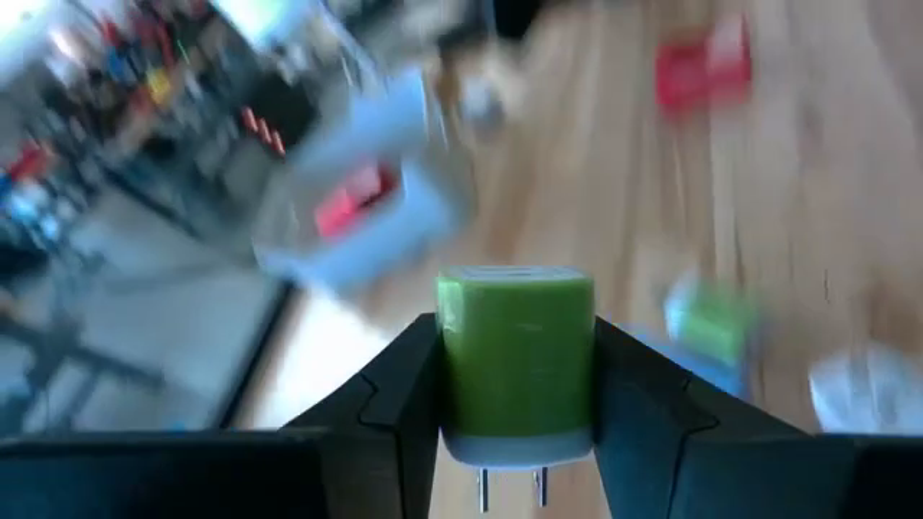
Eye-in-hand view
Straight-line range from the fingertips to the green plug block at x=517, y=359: 0.027m.
